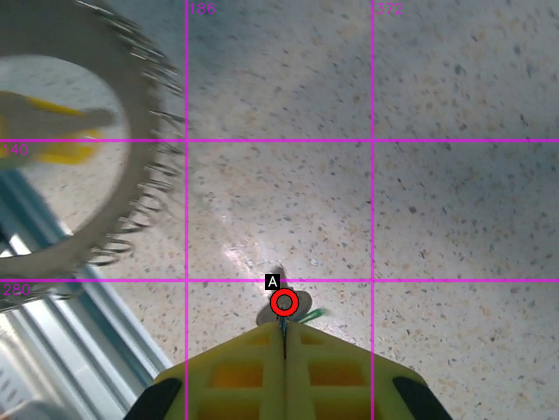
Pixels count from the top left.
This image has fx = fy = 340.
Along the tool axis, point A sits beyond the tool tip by 96 mm.
